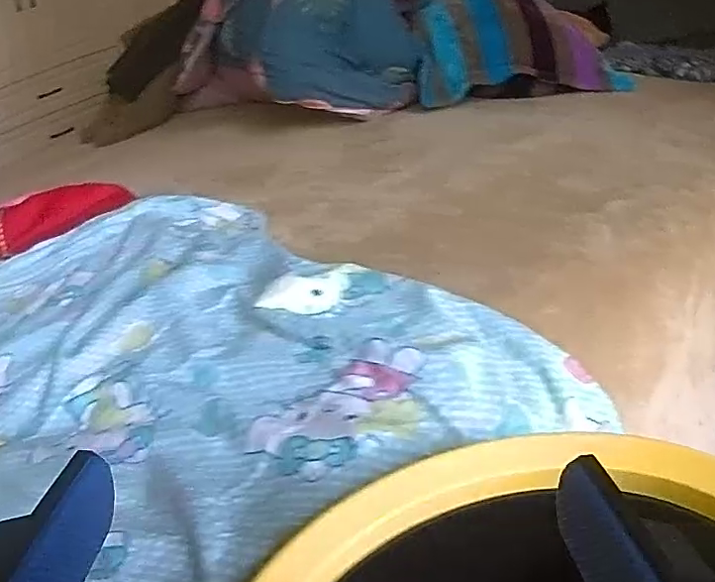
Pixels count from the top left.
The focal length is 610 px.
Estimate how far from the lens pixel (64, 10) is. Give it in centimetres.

Approximately 245.2 centimetres.

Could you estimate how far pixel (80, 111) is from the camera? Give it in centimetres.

Roughly 266.2 centimetres from the viewpoint.

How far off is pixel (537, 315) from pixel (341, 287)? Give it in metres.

About 0.153 metres.

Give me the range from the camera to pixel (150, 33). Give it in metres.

1.590 metres.

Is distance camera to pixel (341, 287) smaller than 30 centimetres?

No.

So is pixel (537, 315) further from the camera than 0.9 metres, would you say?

No.

